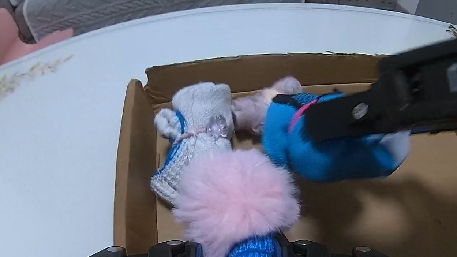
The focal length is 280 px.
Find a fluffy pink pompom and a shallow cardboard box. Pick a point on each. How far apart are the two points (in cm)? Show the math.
Fluffy pink pompom: pixel (234, 196), depth ≈ 12.6 cm
Shallow cardboard box: pixel (453, 214), depth ≈ 17.6 cm
Difference across the image ≈ 18.2 cm
Depth difference = 17.6 - 12.6 = 5.0 cm
Distance = √(difference across the image² + depth difference²) = √(18.2² + 5.0²) = 18.9 cm
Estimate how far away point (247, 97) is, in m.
0.190
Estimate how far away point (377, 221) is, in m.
0.175
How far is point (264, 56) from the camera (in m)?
0.205
